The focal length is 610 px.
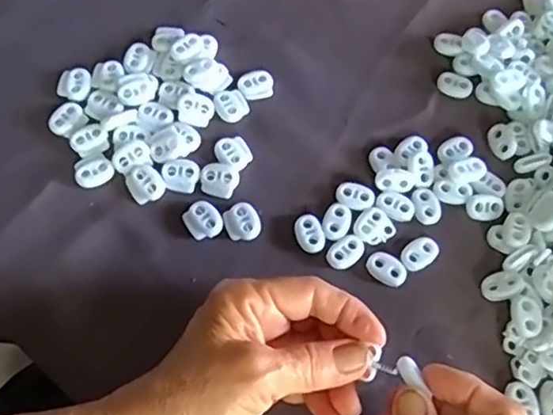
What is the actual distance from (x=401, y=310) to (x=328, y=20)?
7.94 inches

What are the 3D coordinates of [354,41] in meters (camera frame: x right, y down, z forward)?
(0.052, -0.110, 0.405)

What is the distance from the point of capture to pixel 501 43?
15.36 inches

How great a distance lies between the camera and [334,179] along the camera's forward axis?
36.4cm

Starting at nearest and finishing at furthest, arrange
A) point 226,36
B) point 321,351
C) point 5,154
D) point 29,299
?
point 321,351 → point 29,299 → point 5,154 → point 226,36

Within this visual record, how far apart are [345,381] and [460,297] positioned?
9.9cm

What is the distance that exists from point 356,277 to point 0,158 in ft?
0.723

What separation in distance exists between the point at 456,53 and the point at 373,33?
0.056 metres

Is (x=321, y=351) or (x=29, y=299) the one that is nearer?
(x=321, y=351)

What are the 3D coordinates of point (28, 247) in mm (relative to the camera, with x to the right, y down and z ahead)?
(-135, 22, 336)

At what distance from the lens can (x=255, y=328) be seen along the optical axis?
274 mm

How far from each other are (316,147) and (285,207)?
0.146 ft

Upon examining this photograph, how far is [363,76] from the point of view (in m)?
0.392

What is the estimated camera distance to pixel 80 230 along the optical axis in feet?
1.126

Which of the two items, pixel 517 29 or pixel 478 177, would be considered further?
pixel 517 29

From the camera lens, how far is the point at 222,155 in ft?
1.186

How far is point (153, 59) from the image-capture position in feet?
1.280

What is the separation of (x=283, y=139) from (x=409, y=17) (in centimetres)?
13.1

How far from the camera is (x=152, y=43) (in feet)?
1.291

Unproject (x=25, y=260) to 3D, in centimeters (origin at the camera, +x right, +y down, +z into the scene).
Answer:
(-13.6, 2.9, 33.2)

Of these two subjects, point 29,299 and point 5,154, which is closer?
point 29,299

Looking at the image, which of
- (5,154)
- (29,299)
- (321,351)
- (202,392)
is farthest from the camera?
(5,154)

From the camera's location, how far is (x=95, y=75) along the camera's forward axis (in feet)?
1.251
